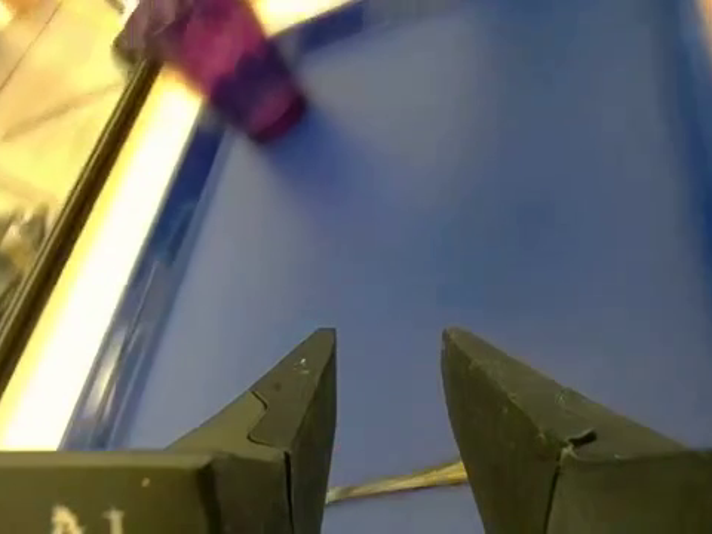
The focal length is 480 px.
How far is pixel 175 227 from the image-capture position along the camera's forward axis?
360 mm

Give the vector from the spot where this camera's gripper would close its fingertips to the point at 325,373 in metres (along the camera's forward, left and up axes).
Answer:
(-0.026, 0.013, 0.002)

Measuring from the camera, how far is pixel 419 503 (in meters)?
0.191

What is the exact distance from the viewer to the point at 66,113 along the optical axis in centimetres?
315.7

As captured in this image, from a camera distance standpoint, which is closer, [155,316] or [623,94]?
[623,94]

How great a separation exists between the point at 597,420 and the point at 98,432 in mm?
310

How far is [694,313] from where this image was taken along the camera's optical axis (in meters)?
0.180

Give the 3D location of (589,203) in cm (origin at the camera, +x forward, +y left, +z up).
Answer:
(22.1, -10.7, 2.9)

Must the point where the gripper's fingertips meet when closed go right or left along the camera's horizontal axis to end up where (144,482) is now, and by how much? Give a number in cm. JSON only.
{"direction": "left", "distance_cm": 2.3}

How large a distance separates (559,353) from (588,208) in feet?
0.233

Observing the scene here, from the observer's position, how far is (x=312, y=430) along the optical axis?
7.3 cm

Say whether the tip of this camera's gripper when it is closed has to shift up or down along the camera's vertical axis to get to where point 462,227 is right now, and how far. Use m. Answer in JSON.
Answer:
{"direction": "up", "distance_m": 0.040}

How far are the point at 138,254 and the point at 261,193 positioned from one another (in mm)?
102

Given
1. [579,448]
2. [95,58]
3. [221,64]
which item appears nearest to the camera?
[579,448]

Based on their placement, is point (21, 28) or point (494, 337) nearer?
point (494, 337)

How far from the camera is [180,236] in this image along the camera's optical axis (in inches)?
14.08

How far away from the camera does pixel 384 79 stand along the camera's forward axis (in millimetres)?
341

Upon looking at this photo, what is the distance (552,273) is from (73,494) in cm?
20.9

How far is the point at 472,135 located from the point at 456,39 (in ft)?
0.310

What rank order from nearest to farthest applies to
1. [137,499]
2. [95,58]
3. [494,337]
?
1. [137,499]
2. [494,337]
3. [95,58]

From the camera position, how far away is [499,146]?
0.860ft

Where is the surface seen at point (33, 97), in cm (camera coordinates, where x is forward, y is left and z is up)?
(347.0, 238.3, 125.5)

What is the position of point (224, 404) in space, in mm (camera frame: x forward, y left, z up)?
(262, 72, -76)

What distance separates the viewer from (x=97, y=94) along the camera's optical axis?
312.6 cm

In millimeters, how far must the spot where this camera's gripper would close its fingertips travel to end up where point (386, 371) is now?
121

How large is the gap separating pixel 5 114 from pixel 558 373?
4395mm

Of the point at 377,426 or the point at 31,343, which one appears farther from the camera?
the point at 31,343
